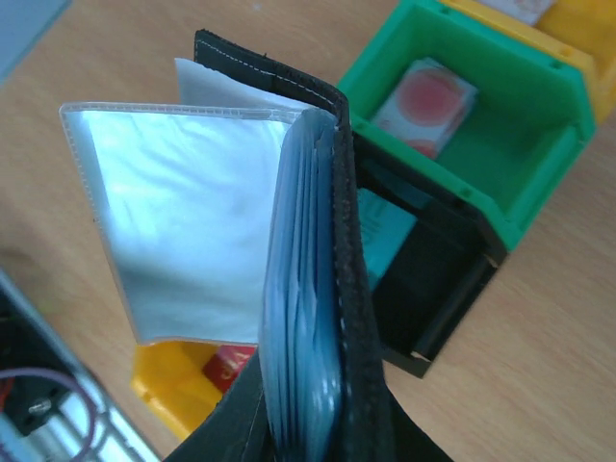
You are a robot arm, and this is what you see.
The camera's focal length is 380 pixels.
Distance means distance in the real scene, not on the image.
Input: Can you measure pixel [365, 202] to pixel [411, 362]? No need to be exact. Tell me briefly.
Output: Roughly 13 centimetres.
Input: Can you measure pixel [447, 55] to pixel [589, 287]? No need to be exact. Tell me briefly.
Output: Roughly 22 centimetres.
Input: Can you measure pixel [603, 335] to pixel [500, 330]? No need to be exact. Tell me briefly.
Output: Roughly 8 centimetres.
